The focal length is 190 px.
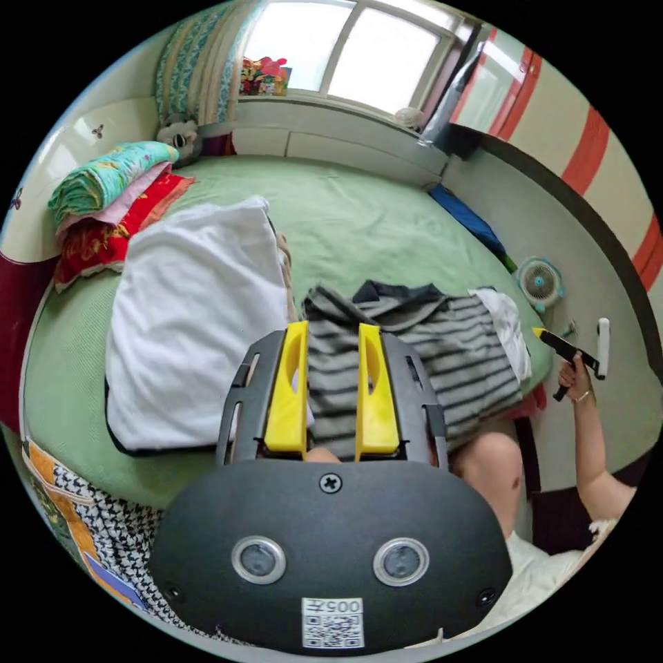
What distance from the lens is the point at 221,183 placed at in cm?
68.6

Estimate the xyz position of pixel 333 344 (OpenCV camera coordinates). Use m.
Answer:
(0.000, 0.016, 0.368)

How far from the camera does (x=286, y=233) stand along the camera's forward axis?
536mm

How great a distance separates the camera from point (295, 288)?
437 mm

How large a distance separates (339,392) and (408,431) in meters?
0.267

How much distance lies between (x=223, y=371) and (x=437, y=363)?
16.30 inches

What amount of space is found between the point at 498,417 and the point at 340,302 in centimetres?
53.7

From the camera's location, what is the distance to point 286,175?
2.786ft

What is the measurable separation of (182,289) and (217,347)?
0.101m

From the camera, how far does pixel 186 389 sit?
0.617 ft

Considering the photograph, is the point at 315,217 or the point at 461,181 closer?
the point at 315,217

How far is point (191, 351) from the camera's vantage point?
8.06 inches

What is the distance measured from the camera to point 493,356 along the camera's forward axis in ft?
1.487

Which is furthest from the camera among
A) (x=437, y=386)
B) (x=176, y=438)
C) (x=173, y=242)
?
(x=437, y=386)

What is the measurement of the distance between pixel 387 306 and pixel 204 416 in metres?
0.426

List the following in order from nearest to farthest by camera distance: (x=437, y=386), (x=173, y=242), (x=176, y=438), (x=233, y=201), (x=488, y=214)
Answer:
(x=176, y=438), (x=173, y=242), (x=437, y=386), (x=233, y=201), (x=488, y=214)

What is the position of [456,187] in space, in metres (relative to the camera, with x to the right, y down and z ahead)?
(1.156, -1.384, 1.273)

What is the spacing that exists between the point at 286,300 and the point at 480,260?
1.139 metres

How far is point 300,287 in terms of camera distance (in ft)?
1.444

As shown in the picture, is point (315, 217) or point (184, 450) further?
point (315, 217)

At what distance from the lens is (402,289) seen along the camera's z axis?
0.503 m

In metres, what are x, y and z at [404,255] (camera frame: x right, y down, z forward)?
(0.254, -0.284, 0.631)
